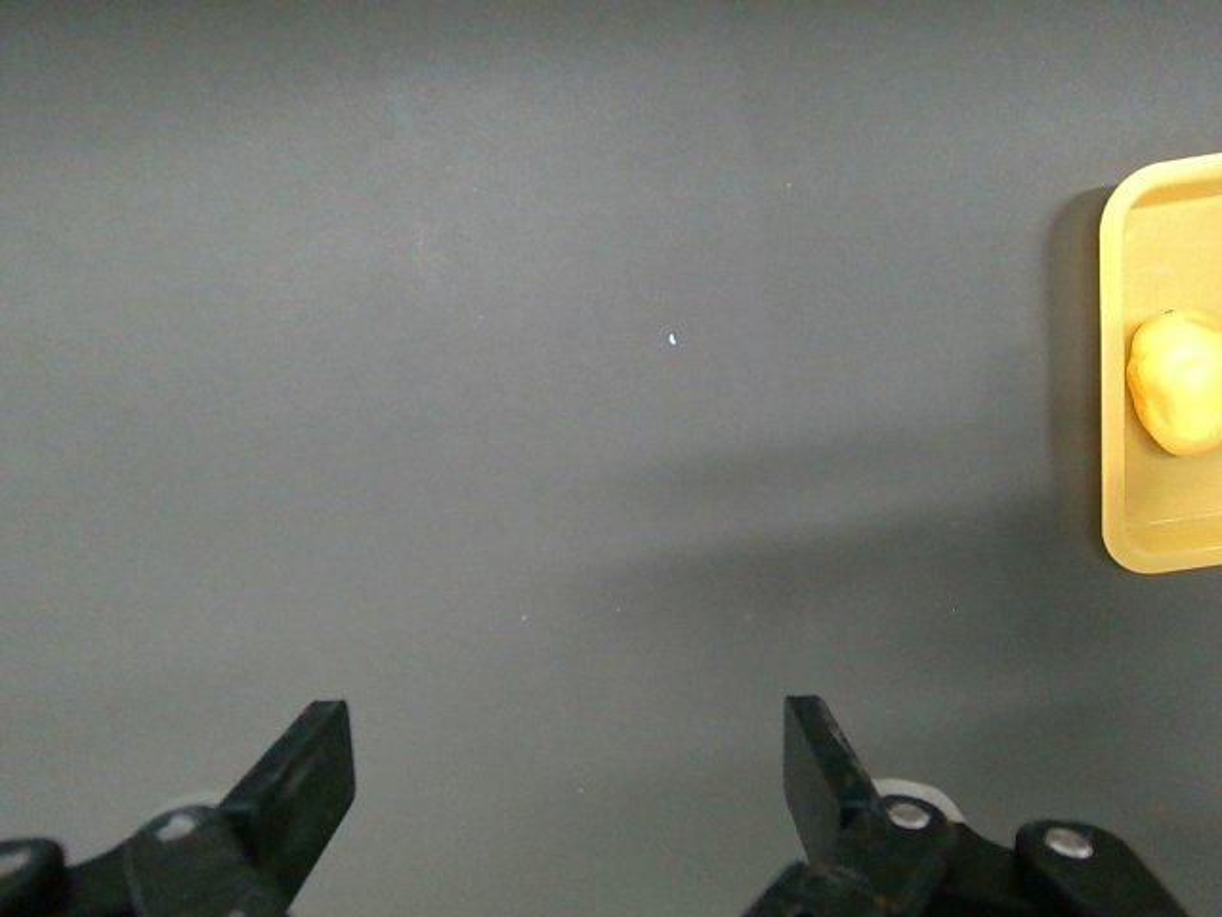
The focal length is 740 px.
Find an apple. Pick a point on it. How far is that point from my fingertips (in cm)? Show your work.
Where the fingertips would meet: at (570, 746), depth ≈ 16.4 cm
Apple: at (1173, 373), depth ≈ 45.2 cm
Forward = object depth - fingertip depth = 45.2 - 16.4 = 28.8 cm
Right of the fingertips ≈ 35.3 cm
Down from the fingertips ≈ -12.0 cm
Straight-line distance = √(forward² + right² + down²) = √(28.8² + 35.3² + (-12.0)²) = 47.1 cm
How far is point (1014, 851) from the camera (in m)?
0.103
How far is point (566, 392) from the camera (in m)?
0.494
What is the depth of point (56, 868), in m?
0.099
